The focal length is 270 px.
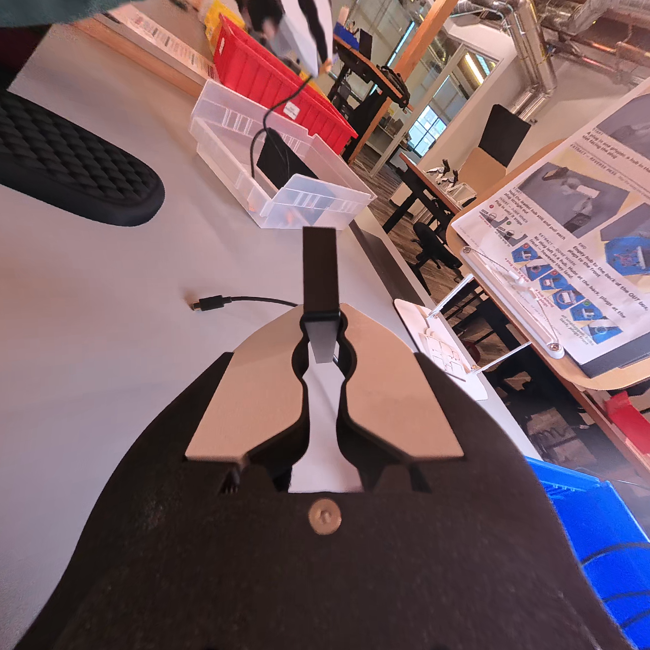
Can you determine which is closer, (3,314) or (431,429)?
(431,429)

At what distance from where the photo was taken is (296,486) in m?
0.22

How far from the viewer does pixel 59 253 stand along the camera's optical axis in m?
0.22

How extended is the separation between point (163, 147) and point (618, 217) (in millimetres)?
653

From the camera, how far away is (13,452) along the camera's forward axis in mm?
143

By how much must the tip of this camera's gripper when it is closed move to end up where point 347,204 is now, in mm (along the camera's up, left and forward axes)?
(227, -45, 390)

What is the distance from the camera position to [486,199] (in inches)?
18.12

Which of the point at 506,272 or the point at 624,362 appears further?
the point at 506,272

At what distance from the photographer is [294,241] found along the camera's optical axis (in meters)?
0.47

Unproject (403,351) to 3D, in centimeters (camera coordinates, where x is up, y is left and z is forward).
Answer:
(-0.9, -2.8, 9.5)

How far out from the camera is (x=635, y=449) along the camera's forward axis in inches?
46.04

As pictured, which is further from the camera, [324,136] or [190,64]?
[324,136]

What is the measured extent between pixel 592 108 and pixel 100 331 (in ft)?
18.91

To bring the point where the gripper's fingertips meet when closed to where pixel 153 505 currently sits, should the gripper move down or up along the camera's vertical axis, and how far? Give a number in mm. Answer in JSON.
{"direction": "down", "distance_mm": 45}

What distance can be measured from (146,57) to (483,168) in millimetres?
2057

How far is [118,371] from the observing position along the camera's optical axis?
0.19 m

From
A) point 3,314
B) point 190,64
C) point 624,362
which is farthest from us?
point 190,64

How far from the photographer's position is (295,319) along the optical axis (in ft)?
0.37

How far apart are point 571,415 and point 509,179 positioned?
4.662ft

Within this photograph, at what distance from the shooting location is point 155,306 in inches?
9.51

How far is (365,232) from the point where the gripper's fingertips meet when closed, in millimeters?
635

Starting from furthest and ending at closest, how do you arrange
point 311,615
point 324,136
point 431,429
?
1. point 324,136
2. point 431,429
3. point 311,615

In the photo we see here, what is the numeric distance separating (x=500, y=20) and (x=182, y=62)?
5.69 m

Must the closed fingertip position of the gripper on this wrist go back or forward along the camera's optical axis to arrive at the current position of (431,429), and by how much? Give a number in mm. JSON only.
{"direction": "back", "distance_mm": 75}

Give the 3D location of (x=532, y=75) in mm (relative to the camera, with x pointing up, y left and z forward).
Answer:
(3475, -2886, 3795)

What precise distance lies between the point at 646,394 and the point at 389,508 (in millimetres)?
3015

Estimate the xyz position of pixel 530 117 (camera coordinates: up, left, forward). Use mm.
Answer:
(3139, -3108, 4129)
